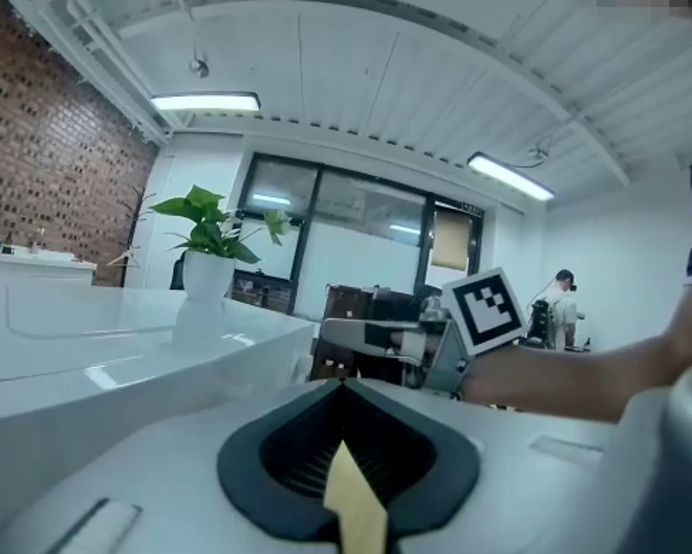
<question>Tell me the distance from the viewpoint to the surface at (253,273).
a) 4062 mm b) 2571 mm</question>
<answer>b</answer>
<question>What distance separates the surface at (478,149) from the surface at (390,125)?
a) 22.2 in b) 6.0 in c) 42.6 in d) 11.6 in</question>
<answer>c</answer>
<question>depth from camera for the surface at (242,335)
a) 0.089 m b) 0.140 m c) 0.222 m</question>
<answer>c</answer>
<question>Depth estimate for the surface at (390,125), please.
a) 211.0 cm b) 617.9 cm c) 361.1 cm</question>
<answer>a</answer>
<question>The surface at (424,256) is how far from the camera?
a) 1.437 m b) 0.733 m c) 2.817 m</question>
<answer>c</answer>
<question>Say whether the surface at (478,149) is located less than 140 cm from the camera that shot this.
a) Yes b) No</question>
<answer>b</answer>
